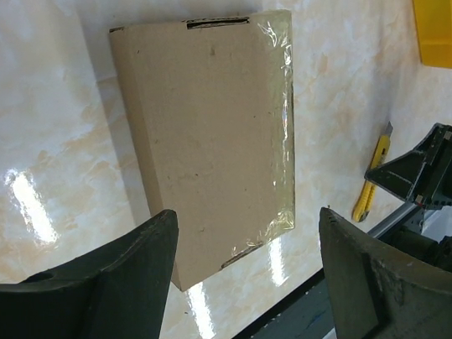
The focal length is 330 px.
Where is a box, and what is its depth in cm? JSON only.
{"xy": [205, 84], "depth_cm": 22.4}
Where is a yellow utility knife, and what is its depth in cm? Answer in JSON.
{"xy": [362, 207], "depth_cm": 47.1}
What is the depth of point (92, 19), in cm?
20.0
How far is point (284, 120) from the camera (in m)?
0.284
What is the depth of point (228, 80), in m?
0.234
